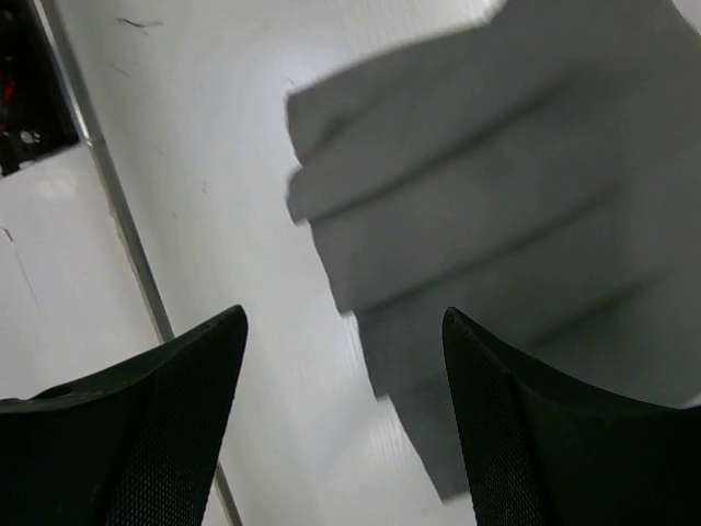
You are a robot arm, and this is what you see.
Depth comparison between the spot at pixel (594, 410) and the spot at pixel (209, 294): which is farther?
My answer is the spot at pixel (209, 294).
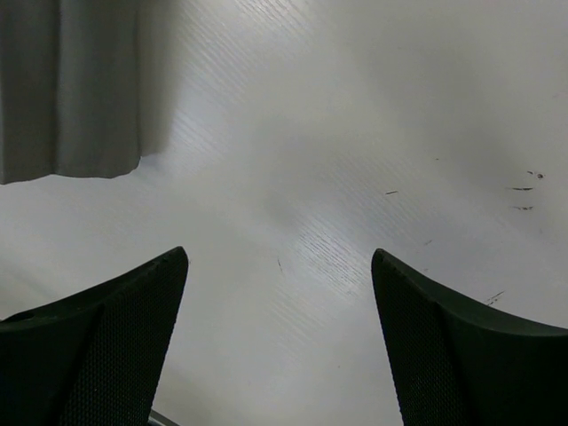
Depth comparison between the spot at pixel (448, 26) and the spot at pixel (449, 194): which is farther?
My answer is the spot at pixel (449, 194).
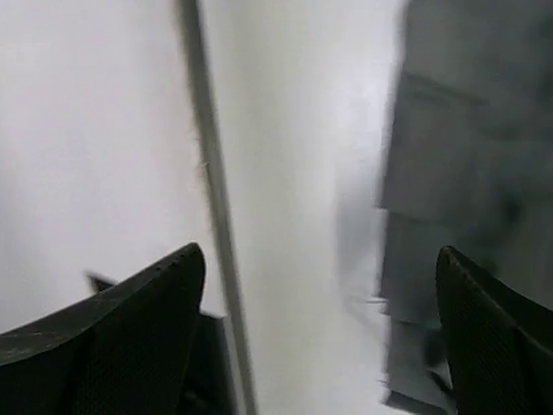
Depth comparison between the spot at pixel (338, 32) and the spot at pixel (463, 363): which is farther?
My answer is the spot at pixel (338, 32).
